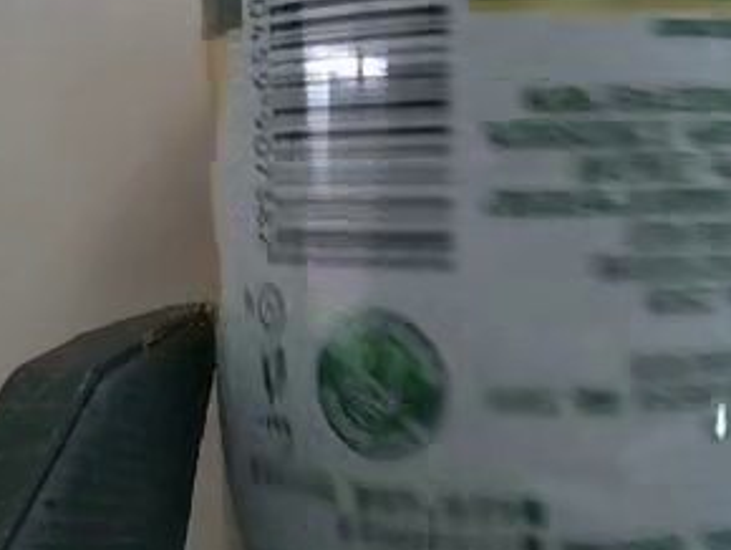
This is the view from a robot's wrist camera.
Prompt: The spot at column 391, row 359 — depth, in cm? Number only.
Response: 6.8

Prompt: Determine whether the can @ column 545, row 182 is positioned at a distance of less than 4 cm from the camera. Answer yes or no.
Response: No

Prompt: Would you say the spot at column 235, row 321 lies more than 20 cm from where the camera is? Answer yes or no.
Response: No

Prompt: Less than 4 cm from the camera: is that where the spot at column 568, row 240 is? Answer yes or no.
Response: No

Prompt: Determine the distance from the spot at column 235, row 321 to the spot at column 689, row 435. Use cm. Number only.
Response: 3.6

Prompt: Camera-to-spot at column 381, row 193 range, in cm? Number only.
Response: 6.9

